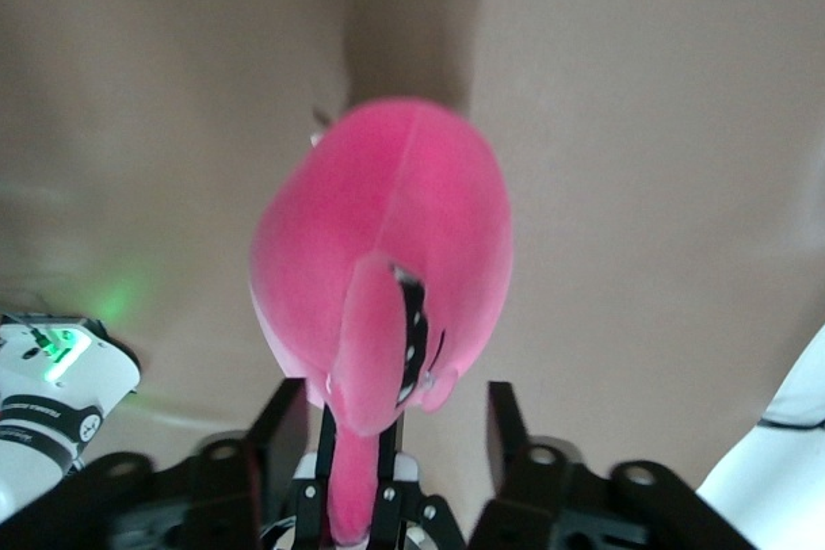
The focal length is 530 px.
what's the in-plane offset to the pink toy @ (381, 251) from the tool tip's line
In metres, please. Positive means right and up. [-0.013, +0.045]
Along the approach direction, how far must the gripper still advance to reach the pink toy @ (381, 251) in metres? 0.090
